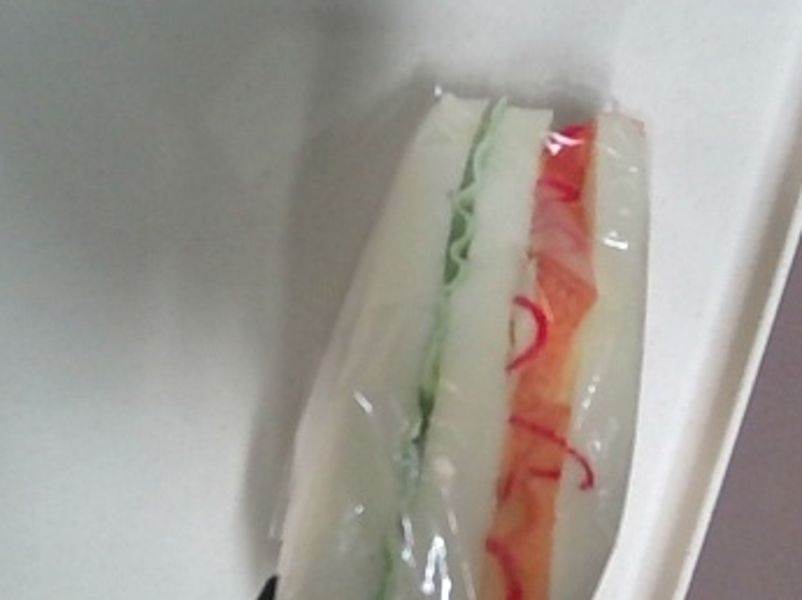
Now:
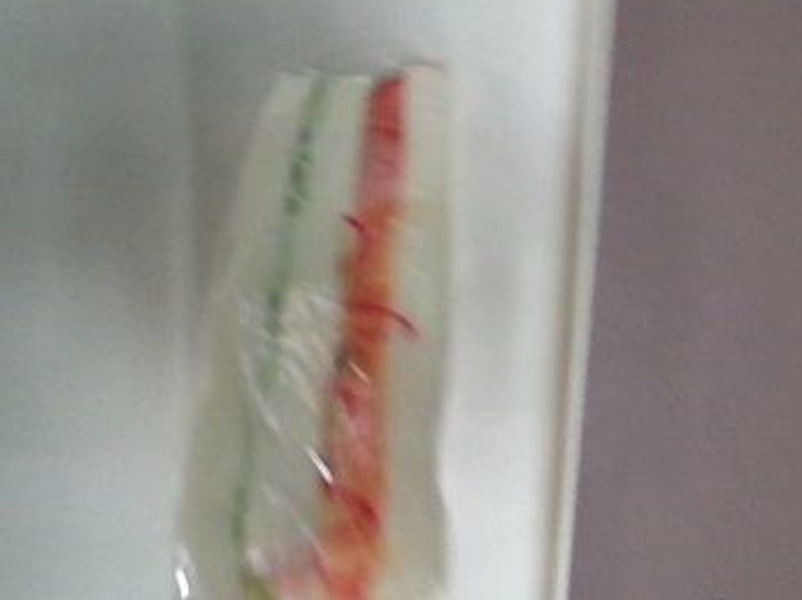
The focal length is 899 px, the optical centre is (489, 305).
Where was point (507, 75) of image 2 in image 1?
[714, 135]
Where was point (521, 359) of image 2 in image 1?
[657, 441]
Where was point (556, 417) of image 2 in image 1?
[679, 507]
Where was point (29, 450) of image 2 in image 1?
[100, 453]
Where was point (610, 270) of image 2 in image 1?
[771, 364]
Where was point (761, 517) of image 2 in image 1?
out of view
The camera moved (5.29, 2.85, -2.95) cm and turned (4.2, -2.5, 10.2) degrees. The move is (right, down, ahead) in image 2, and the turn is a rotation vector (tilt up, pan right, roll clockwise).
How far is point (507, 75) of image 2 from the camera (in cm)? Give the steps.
In image 1: (714, 135)
Lens distortion: small
Without the rotation = (714, 135) rotated by (-4.2, 2.5, -10.2) degrees = (725, 160)
Shift in x = 725 - 507 = 218 px
Pixels from centre = 725 - 489 = 236 px
Depth = (focal length × move right - pixels from centre × move ahead) / shift = (899 × 5.29 - 236 × (-2.95)) / 218 = (4755.71 - (-696.2)) / 218 = 5451.91 / 218 = 25.0 cm
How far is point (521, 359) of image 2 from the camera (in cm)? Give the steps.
In image 1: (657, 441)
Lens distortion: small
Without the rotation = (657, 441) rotated by (-4.2, 2.5, -10.2) degrees = (728, 474)
Shift in x = 728 - 521 = 207 px
Pixels from centre = 728 - 489 = 239 px
Depth = (focal length × move right - pixels from centre × move ahead) / shift = (899 × 5.29 - 239 × (-2.95)) / 207 = (4755.71 - (-705.05)) / 207 = 5460.76 / 207 = 26.4 cm
